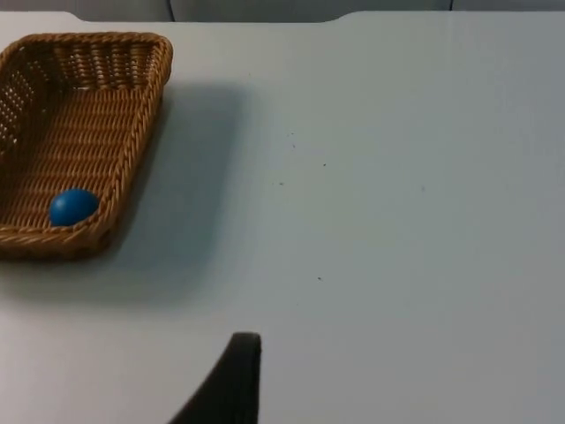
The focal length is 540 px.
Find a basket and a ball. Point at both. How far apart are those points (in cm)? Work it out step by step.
Basket: pixel (151, 98), depth ≈ 55.2 cm
Ball: pixel (73, 208), depth ≈ 47.7 cm
Offset in the image plane ≈ 12.5 cm
Depth offset = 55.2 − 47.7 = 7.5 cm
Distance = √(offset in the image plane² + depth offset²) = √(12.5² + 7.5²) = 14.6 cm
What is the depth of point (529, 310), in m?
0.42
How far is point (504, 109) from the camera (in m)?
0.58
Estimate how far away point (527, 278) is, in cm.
43.9
